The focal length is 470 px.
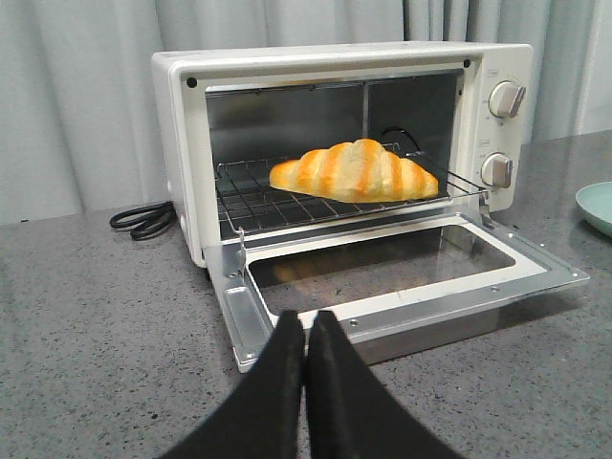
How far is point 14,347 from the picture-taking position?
1.207 ft

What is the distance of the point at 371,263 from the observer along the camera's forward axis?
46.9cm

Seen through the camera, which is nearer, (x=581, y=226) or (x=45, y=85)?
(x=581, y=226)

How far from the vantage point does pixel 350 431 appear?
0.063 metres

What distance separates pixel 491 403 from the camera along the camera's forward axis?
11.73 inches

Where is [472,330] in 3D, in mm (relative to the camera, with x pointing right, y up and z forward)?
(125, -92, 355)

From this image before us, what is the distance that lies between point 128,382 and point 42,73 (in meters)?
0.431

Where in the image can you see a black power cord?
[144,220]

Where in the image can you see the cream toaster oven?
(344, 143)

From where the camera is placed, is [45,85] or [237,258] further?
[45,85]

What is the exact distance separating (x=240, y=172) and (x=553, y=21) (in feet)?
2.181

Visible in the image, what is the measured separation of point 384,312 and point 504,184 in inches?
9.50

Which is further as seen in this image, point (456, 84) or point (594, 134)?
point (594, 134)

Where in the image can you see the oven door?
(402, 288)

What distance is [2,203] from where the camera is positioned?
599 mm

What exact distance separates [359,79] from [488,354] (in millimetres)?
254

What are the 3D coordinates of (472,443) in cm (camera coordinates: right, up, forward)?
(9.5, -13.5, 27.1)

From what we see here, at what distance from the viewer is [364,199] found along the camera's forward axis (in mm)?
413

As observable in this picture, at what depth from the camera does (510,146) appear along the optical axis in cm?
49.8

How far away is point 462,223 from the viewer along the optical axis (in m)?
0.473
